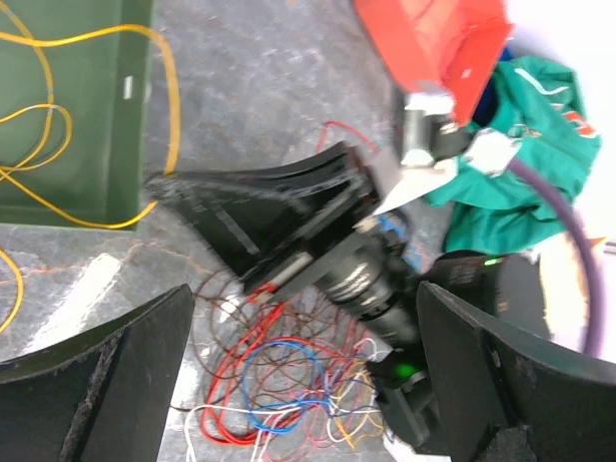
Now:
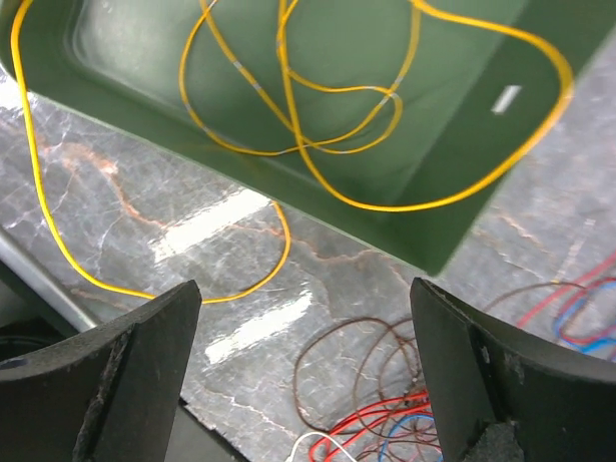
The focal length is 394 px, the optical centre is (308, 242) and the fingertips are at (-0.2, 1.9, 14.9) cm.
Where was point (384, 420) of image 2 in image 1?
[238, 367]
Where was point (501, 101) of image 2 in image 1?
[126, 91]
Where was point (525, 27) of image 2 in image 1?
[125, 21]
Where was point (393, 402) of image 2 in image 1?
[236, 349]
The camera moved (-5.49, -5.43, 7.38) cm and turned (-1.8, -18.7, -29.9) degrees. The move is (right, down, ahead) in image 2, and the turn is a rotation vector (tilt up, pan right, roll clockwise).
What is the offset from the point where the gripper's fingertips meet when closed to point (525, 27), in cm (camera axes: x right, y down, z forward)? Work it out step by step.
Same point in image 1: (125, 21)
Lens distortion: small
With the camera's turn undone = (125, 21) rotated by (1.8, 18.7, 29.9) degrees = (388, -13)
Disparity in x = 388 − 525 = -137 px
Pixels from centre = 388 − 308 = 80 px
Depth = (focal length × move right − pixels from centre × move ahead) ÷ disparity = (394 × (-5.49) − 80 × 7.38) ÷ (-137) = (-2163.06 − 590.4) ÷ (-137) = -2753.46 ÷ (-137) = 20.1 cm
Right of the camera ≈ 11.2 cm
Down from the camera ≈ -11.1 cm
Offset = (right, down, depth) − fingertips = (11.2, -11.1, 20.1) − (-0.2, 1.9, 14.9) = (11.4, -13.0, 5.2) cm
Is that point where the fingertips would close? no
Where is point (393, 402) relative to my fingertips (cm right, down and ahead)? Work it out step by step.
Same point in image 1: (236, 349)
Lens distortion: small
With the camera's turn undone = (236, 349) rotated by (1.8, 18.7, 29.9) degrees = (321, 318)
Disparity in y = 318 − 402 = -84 px
Pixels from centre = 318 − 242 = 76 px
Depth = (focal length × move down − pixels from centre × move ahead) ÷ disparity = (394 × (-5.43) − 76 × 7.38) ÷ (-84) = (-2139.42 − 560.88) ÷ (-84) = -2700.3 ÷ (-84) = 32.1 cm
Right of the camera ≈ 7.0 cm
Down from the camera ≈ 13.2 cm
Offset = (right, down, depth) − fingertips = (7.0, 13.2, 32.1) − (-0.2, 1.9, 14.9) = (7.2, 11.3, 17.2) cm
Is that point where the fingertips would close? no
